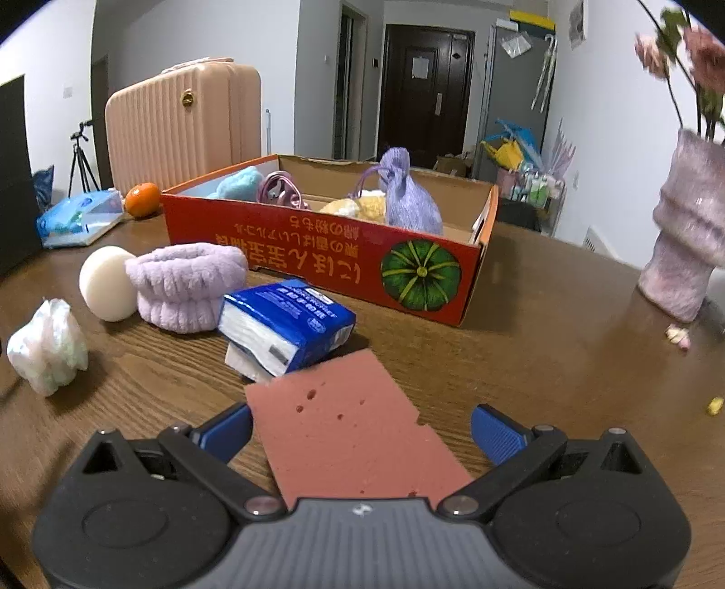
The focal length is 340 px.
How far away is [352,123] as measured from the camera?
11.036 ft

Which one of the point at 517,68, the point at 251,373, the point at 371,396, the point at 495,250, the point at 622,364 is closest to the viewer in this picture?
the point at 371,396

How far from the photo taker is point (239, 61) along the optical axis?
2.028 meters

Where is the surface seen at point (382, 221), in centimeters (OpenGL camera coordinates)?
(1.7, 9.9, -30.4)

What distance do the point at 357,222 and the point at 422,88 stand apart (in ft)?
15.103

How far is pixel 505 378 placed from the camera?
0.696 feet

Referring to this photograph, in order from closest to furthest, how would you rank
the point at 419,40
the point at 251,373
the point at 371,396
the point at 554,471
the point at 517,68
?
1. the point at 554,471
2. the point at 371,396
3. the point at 251,373
4. the point at 517,68
5. the point at 419,40

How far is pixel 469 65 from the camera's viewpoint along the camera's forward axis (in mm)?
3181

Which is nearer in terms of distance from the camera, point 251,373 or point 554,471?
point 554,471

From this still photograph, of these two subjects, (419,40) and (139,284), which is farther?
(419,40)

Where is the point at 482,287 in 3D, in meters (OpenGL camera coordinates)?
(0.113, 0.038, -0.305)

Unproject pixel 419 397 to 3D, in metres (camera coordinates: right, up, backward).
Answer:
(0.034, -0.042, -0.197)

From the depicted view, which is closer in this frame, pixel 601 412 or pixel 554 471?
pixel 554 471

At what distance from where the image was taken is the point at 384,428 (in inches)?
5.52

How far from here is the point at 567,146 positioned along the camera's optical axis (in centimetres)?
148.1

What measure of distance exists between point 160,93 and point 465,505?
60.9cm

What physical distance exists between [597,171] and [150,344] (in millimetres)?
1570

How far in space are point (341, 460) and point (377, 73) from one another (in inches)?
187.34

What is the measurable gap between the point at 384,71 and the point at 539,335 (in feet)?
15.615

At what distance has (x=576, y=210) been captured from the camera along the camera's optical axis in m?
1.302

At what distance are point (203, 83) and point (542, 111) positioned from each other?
107.86 inches

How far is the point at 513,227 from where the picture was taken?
457 millimetres

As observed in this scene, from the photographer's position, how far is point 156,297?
21.4 cm
